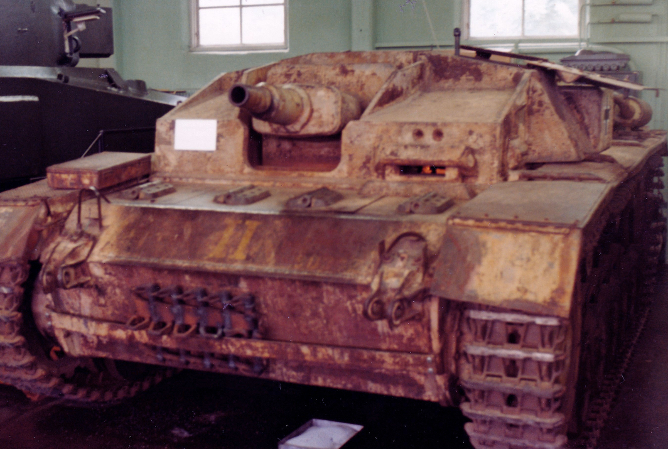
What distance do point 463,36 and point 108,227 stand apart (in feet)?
19.9

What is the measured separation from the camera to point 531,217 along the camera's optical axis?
2.85m

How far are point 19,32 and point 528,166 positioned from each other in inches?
156

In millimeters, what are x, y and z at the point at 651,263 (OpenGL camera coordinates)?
(2836, -347, -6939)

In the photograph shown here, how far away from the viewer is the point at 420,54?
15.0ft

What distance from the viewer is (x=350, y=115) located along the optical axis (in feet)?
13.4

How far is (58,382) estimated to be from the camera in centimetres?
397

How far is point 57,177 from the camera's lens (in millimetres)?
3836

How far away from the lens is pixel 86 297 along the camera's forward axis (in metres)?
3.62

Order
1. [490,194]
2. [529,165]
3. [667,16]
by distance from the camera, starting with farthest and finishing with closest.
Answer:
1. [667,16]
2. [529,165]
3. [490,194]

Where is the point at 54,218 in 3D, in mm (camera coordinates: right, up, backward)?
(-1359, 31, -3758)

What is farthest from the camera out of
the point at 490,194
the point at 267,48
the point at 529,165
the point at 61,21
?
the point at 267,48

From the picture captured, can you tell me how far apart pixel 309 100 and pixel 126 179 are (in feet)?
3.52

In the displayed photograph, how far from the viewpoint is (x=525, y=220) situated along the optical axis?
9.22 ft

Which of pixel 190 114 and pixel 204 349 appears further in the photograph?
pixel 190 114

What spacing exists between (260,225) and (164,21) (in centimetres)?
737

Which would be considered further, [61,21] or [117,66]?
[117,66]

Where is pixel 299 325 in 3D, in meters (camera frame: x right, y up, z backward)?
(-0.15, -0.42, -3.24)

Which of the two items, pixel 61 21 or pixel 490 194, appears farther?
pixel 61 21

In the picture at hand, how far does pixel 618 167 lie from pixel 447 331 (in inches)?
66.0

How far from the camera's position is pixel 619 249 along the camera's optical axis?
483cm

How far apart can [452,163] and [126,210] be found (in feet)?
5.18

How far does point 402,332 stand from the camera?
3.06 meters
